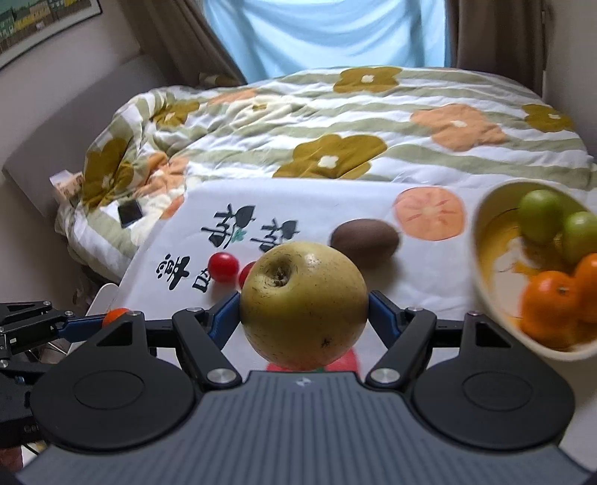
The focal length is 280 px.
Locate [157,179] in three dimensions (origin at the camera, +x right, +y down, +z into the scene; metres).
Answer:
(-0.505, -0.180, 0.869)

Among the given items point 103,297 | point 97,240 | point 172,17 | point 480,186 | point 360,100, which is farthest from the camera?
point 172,17

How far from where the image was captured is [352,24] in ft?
3.772

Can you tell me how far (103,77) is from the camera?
0.995 m

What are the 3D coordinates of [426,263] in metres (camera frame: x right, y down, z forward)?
(0.118, 0.032, 0.244)

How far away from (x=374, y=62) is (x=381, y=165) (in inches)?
40.96

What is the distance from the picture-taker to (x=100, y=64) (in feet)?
3.295

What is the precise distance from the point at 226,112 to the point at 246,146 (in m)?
0.280

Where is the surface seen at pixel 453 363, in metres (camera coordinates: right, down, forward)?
(0.038, 0.034, 0.057)

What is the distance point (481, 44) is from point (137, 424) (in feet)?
5.033

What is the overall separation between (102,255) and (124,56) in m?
1.289

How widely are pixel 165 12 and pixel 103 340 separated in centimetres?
182.5

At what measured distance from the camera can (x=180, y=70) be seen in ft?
4.681

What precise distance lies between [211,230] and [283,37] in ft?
4.718

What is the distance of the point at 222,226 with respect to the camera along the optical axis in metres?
0.343

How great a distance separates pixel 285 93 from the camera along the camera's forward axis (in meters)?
1.064

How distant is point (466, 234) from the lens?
0.252 m

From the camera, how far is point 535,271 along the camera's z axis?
196 mm

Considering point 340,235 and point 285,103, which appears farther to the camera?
point 285,103

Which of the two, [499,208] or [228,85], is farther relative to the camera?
[228,85]

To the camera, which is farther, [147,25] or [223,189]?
[147,25]

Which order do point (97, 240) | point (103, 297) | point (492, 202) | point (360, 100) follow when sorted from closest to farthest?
point (492, 202), point (103, 297), point (97, 240), point (360, 100)

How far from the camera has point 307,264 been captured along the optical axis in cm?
11.6
